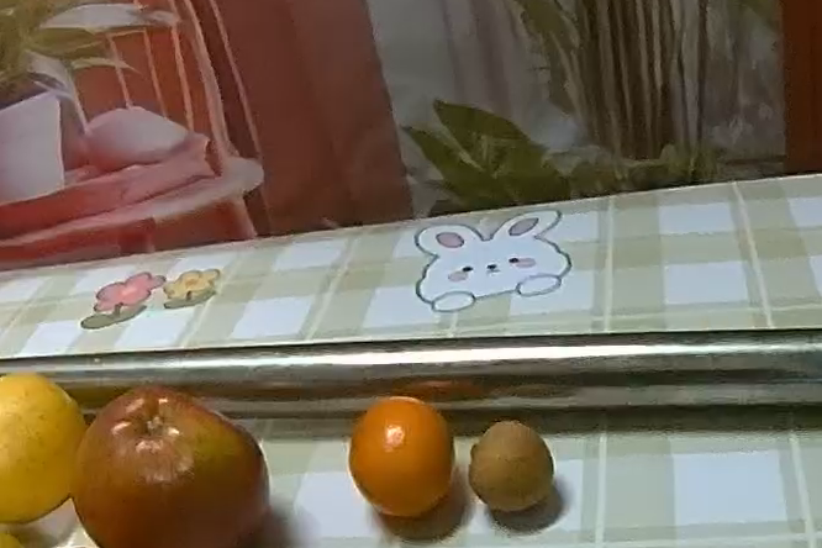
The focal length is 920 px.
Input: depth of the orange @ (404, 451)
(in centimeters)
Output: Depth: 29.4 centimeters.
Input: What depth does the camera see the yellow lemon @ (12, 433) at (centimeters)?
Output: Around 31.3 centimeters.
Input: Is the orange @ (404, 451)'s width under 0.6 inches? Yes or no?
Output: No
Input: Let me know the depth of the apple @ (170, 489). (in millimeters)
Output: Around 274 millimeters.
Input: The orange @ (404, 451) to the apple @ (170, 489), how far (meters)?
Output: About 0.075 meters.
